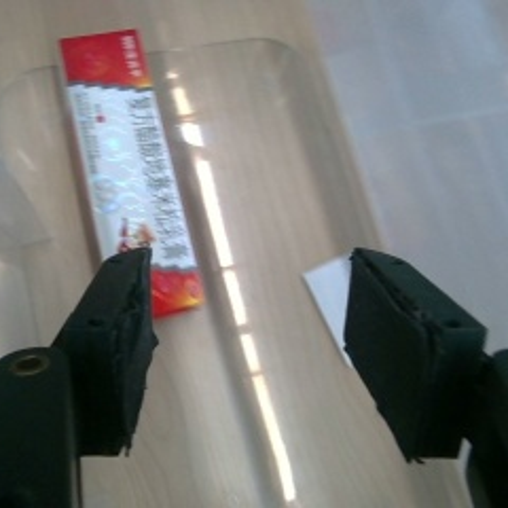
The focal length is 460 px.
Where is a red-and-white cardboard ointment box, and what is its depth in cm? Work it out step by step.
Pixel: (125, 159)
Endpoints: (88, 183), (170, 163)
Apparent size = sqrt((170 - 88)**2 + (183 - 163)**2) = 84 px
Actual size ~ 3.8 cm
Distance from the camera = focal length * actual size / apparent size = 460 * 3.8 / 84 = 20.8 cm
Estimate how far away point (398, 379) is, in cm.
8.0
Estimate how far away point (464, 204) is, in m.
0.266
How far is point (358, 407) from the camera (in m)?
0.231
